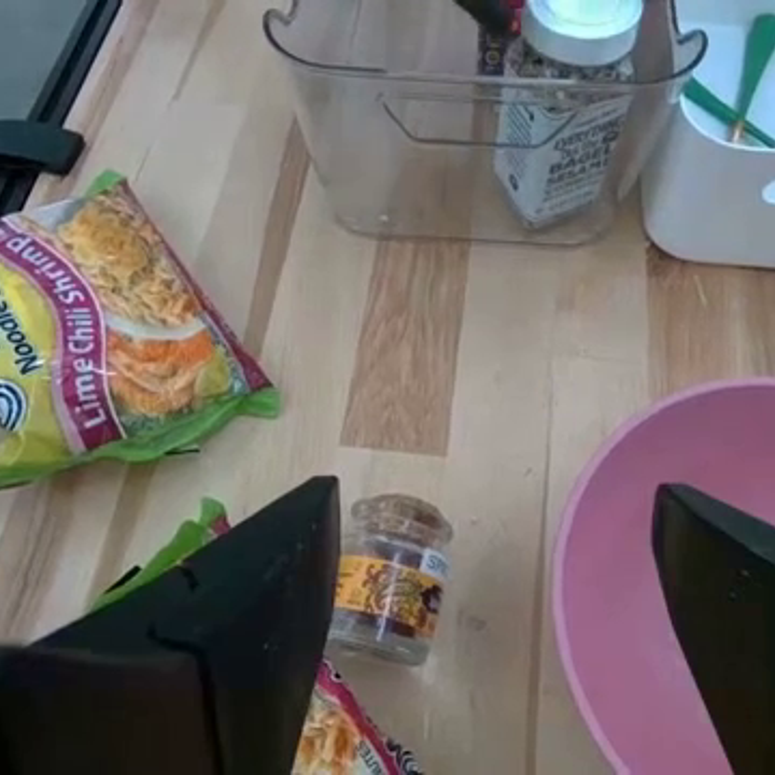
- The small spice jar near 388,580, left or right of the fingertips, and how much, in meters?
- It comes to 0.027 meters left.
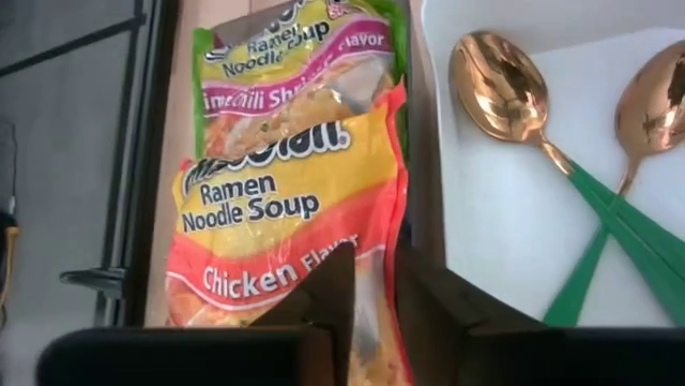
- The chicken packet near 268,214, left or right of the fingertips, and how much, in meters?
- It comes to 0.042 meters left.
